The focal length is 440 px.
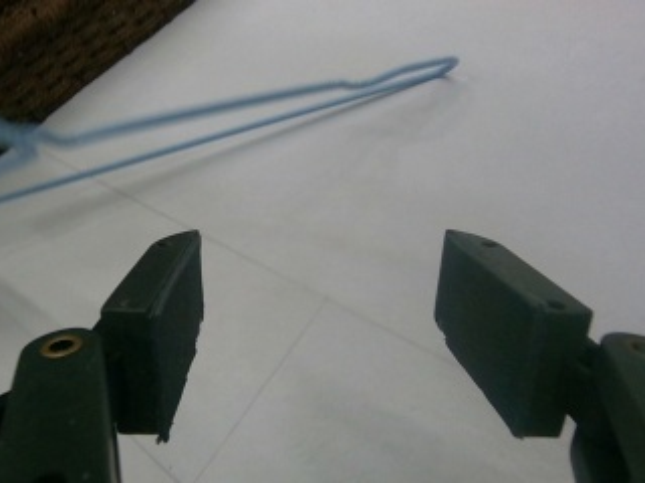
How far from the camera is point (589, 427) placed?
0.07 m

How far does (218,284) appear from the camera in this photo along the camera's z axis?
0.21 metres

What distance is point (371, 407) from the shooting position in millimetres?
163

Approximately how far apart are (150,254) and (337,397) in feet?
0.35

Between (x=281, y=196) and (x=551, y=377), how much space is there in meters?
0.18

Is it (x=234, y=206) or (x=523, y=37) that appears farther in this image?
(x=523, y=37)

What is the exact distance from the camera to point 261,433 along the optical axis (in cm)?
16.3

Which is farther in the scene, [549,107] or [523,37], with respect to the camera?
[523,37]

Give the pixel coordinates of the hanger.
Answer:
[259,105]

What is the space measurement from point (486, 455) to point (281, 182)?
15.8 centimetres

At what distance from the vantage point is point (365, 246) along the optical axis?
0.21 metres

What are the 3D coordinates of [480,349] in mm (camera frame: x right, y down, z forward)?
(30, 21, 88)

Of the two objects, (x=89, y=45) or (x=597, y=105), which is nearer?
(x=597, y=105)

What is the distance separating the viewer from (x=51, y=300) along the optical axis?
0.718 ft

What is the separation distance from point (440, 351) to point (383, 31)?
0.773ft

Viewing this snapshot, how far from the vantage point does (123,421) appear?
2.80 inches

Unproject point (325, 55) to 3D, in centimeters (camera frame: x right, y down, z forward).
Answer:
(0.2, -13.1, 30.7)

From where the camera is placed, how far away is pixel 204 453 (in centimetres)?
16.2
